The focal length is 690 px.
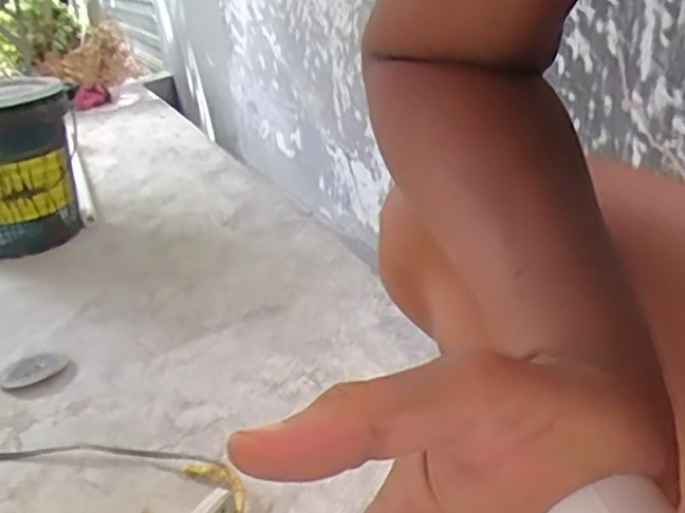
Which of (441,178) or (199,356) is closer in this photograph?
(441,178)

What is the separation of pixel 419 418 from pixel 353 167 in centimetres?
162.0

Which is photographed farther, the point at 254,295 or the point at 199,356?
the point at 254,295

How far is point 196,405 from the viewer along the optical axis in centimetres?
93.0

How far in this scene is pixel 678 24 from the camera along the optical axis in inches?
33.05

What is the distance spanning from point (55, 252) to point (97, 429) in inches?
26.72

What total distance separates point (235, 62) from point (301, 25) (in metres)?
0.743

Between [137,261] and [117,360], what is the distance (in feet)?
1.265

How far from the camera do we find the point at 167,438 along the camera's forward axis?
86.9 centimetres

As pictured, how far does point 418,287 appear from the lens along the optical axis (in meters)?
0.447

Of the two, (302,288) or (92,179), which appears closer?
(302,288)

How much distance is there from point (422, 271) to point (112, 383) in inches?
27.73

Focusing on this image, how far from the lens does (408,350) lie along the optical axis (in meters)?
1.031

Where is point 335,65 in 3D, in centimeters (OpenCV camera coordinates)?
(-1.7, -47.3, 171.8)

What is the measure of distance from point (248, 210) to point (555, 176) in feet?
4.297

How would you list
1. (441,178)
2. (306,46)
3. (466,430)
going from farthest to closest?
(306,46)
(441,178)
(466,430)

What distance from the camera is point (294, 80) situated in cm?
196.2

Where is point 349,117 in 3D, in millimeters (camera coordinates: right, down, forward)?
(17, -350, 1747)

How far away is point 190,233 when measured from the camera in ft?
4.890

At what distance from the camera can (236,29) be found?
7.668ft

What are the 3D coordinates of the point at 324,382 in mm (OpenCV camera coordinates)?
(-27, 184, 1008)

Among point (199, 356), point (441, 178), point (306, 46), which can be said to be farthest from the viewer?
point (306, 46)

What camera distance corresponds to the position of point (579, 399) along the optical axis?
190mm
